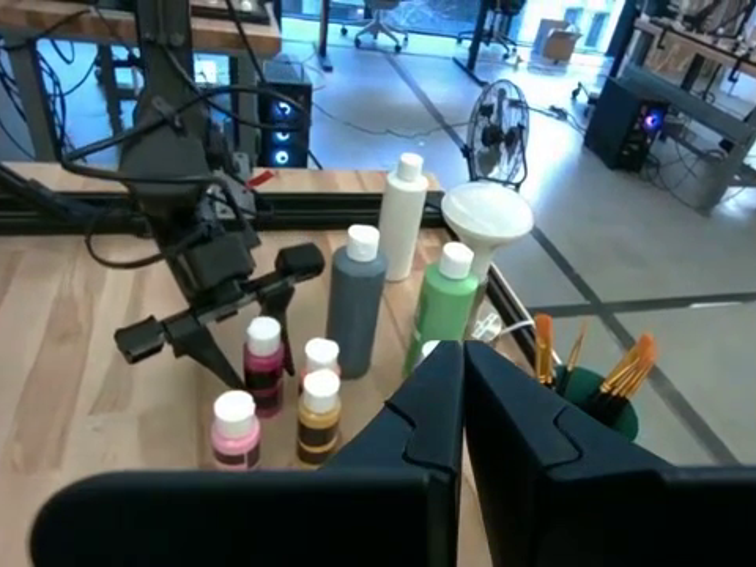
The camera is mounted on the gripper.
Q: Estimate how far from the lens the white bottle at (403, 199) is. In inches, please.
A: 23.2in
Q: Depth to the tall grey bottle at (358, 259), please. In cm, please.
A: 44.5cm
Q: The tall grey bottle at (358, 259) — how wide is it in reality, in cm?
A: 4.4cm
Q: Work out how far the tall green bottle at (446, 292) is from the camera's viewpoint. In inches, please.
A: 17.5in
